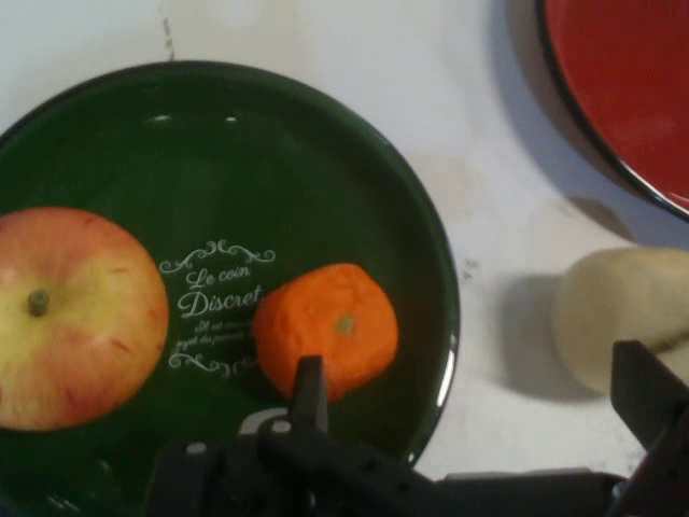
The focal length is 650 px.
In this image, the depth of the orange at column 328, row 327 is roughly 26 centimetres.
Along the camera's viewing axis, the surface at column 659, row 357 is 26 centimetres out.
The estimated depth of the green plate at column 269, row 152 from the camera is 32 centimetres.
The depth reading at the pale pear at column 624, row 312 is 27 centimetres.
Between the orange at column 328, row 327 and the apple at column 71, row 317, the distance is 10 centimetres.
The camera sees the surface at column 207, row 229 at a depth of 31 centimetres.
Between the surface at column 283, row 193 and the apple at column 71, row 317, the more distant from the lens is the surface at column 283, row 193.
